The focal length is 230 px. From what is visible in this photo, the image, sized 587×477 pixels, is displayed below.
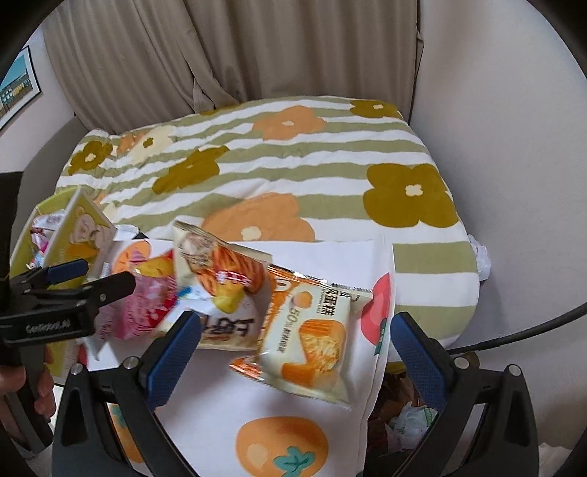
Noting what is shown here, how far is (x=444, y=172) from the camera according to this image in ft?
2.400

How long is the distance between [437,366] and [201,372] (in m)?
0.216

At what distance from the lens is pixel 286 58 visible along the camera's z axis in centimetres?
81.8

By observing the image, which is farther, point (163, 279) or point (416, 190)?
point (416, 190)

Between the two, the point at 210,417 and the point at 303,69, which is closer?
the point at 210,417

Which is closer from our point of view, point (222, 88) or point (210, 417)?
point (210, 417)

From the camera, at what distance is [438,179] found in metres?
0.512

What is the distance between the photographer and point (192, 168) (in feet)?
2.204

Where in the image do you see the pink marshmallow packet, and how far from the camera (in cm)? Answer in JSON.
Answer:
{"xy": [147, 308], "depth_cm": 18.1}

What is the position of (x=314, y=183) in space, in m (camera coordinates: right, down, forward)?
(0.054, -0.176, 0.569)

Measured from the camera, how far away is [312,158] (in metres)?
0.633

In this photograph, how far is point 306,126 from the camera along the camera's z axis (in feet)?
2.426

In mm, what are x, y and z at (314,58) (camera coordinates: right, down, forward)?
(106, -969, 823)

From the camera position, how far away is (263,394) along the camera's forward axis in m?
0.181

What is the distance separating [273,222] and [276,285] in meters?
0.343

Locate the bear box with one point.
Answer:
[81, 235]

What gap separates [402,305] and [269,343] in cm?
32.3

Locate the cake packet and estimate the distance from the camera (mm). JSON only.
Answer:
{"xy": [312, 338], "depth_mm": 159}

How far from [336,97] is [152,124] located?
119.6 centimetres

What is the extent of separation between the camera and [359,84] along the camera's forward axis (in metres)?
0.925
